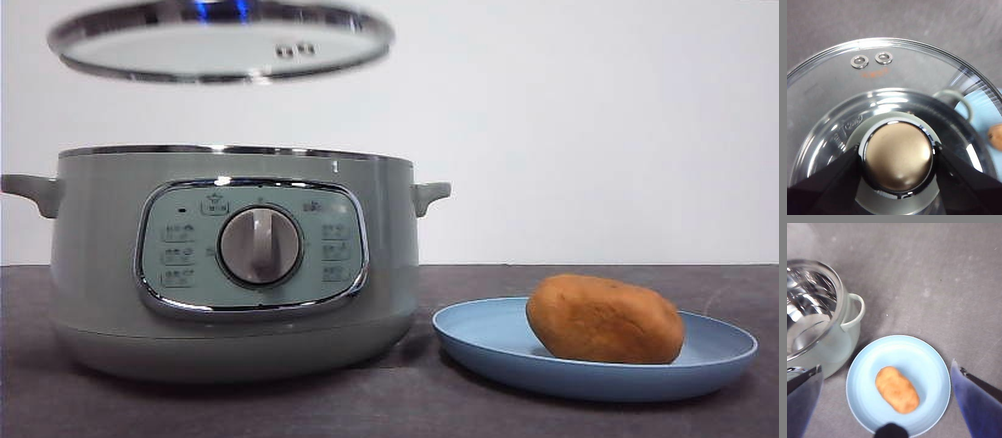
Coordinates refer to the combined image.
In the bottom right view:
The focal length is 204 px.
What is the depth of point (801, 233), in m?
0.702
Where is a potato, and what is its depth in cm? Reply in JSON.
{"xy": [897, 389], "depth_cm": 35.4}
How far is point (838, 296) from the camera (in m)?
0.380
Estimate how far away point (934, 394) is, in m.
0.391
